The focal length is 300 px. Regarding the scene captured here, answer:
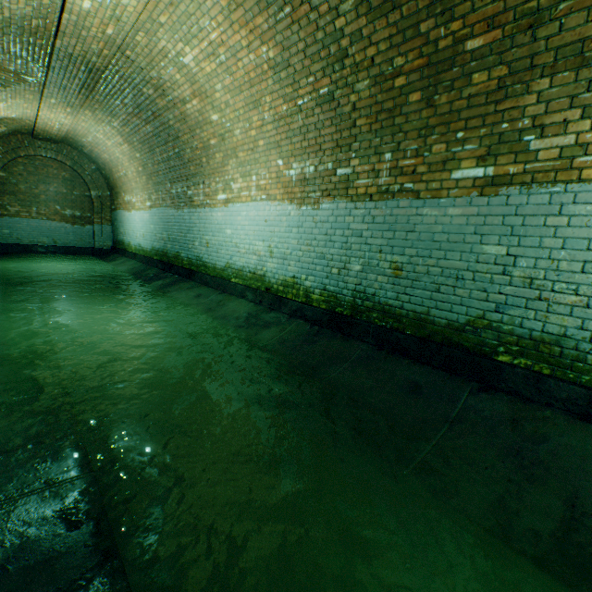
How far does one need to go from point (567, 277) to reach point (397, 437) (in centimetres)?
198

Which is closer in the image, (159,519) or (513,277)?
(159,519)

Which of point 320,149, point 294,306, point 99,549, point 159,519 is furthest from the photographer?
point 294,306

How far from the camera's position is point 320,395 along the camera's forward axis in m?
3.06

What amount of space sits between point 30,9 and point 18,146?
9.76 m

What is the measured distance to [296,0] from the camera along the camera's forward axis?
342 centimetres

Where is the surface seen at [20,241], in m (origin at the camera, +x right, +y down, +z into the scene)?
(-11.45, -2.25, 12.32)

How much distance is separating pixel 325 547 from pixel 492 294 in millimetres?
2600

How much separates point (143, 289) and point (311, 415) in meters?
6.43

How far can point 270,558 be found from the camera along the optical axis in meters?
1.58

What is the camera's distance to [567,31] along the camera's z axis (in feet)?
7.52

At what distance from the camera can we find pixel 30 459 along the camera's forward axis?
190 centimetres

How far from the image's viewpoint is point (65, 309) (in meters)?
5.71

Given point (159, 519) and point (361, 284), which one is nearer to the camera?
point (159, 519)

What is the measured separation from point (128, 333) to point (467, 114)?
5304mm

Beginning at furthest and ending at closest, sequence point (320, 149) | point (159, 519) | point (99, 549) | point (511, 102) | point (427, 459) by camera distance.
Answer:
point (320, 149), point (511, 102), point (427, 459), point (159, 519), point (99, 549)

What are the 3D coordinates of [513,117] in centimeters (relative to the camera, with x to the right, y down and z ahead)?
(196, -160, 266)

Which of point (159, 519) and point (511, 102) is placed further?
point (511, 102)

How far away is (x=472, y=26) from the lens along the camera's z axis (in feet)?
8.71

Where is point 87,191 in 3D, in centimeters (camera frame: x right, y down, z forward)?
(-951, -479, 1349)

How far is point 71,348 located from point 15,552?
3.17 metres

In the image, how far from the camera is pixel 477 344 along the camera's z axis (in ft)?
9.98

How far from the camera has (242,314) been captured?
5.32m
